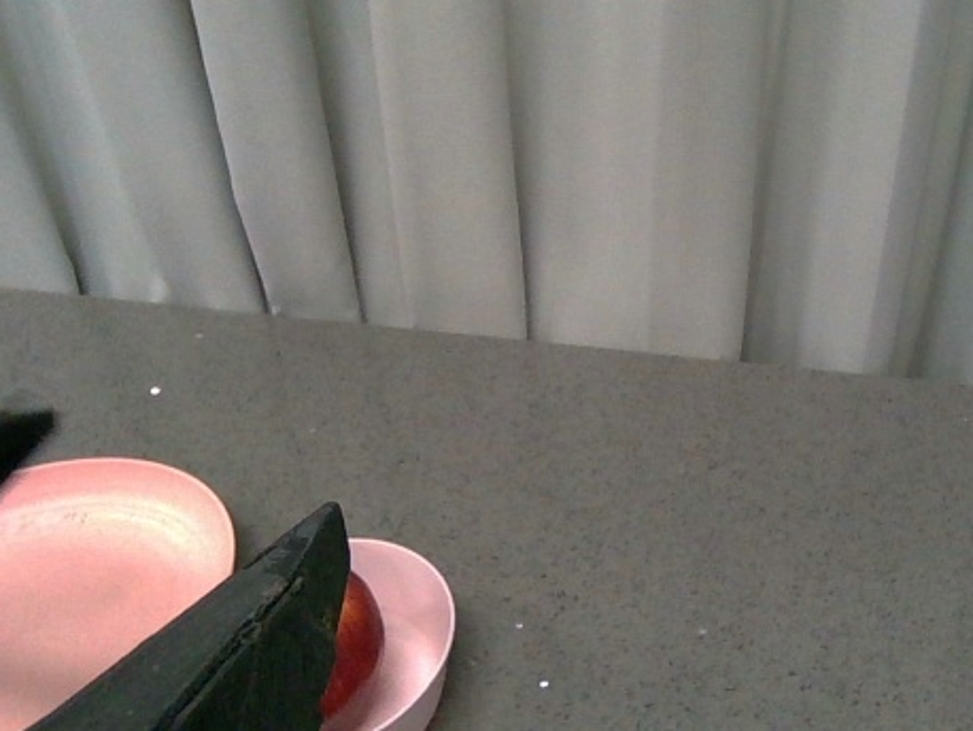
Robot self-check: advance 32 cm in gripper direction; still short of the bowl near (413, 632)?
no
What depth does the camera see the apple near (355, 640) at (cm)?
36.7
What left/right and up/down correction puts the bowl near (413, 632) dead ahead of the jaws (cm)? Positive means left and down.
10.9, 27.8
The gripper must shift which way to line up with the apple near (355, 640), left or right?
left
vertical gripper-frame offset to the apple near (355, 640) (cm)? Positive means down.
22.9
